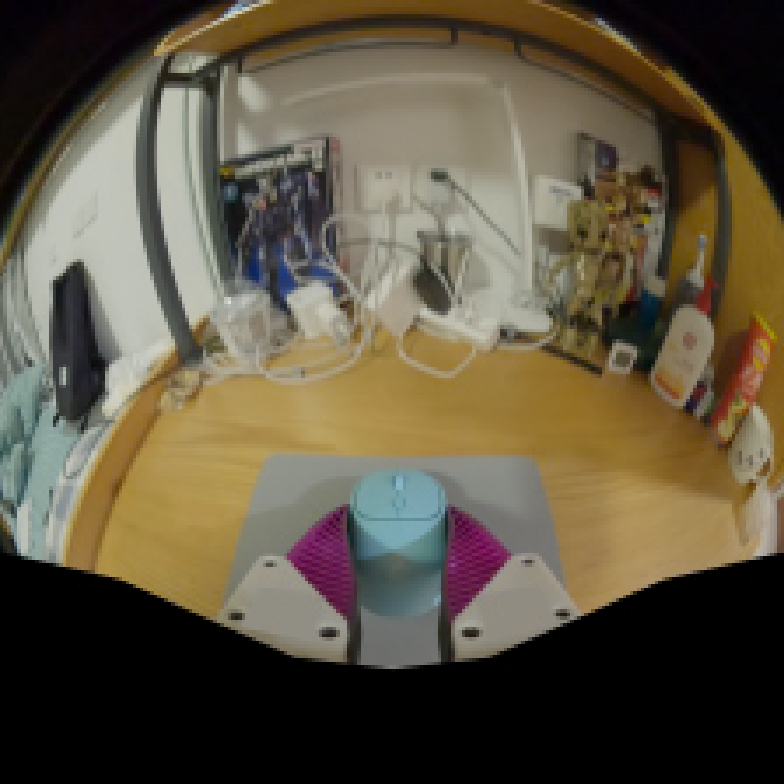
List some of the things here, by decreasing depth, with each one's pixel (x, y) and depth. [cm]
1. white charger: [316, 313], 42.6 cm
2. white power strip: [484, 330], 38.6 cm
3. gold robot figurine: [596, 271], 37.6 cm
4. model kit box: [278, 201], 37.3 cm
5. clear plastic cup: [239, 316], 36.8 cm
6. gray mouse pad: [292, 495], 25.2 cm

